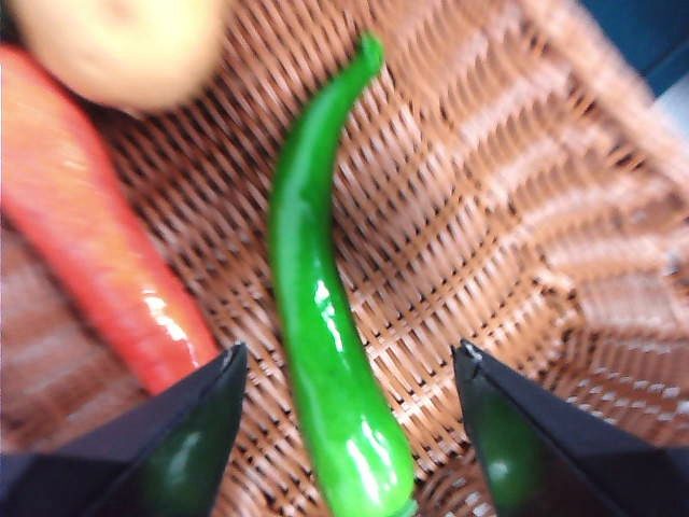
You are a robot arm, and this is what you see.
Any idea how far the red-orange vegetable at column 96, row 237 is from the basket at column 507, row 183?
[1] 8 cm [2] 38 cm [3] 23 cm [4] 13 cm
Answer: [4] 13 cm
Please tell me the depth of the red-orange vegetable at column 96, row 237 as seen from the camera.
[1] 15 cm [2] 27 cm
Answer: [1] 15 cm
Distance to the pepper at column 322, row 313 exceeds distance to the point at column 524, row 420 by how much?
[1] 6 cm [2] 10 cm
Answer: [1] 6 cm
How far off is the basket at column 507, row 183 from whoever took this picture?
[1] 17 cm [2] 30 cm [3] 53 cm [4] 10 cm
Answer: [1] 17 cm
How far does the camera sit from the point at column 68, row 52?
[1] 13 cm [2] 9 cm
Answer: [1] 13 cm
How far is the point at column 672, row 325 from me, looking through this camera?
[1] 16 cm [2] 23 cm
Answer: [1] 16 cm
